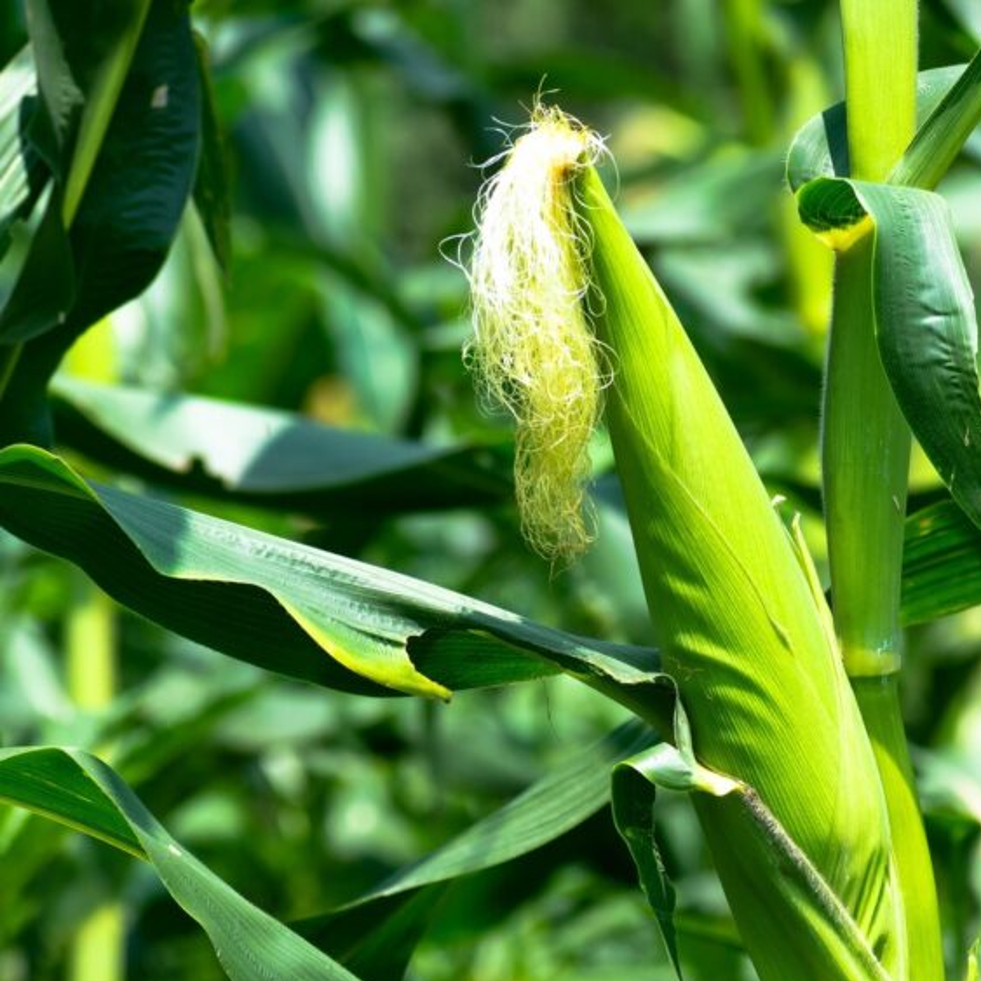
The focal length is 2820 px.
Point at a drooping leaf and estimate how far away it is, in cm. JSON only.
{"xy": [272, 455], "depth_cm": 96.1}
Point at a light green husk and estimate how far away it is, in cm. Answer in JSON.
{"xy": [722, 638], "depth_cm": 72.6}
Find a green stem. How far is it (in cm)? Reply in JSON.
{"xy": [108, 910], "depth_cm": 119.6}
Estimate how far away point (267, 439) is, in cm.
97.0
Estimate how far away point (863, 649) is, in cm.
76.1
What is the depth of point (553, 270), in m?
0.720
